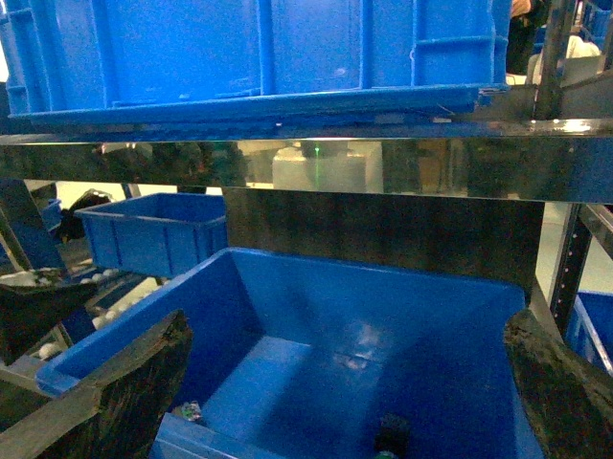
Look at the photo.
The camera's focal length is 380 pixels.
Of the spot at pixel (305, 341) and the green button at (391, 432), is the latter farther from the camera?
No.
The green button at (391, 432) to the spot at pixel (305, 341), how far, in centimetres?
Looks like 24.2 centimetres.
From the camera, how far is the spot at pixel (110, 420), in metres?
Somewhere near 0.071 metres.
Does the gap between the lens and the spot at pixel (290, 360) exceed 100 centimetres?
No.
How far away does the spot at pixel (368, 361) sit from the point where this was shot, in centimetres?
That's 61.3 centimetres.
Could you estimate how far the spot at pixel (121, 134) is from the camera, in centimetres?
About 35.1 centimetres from the camera.
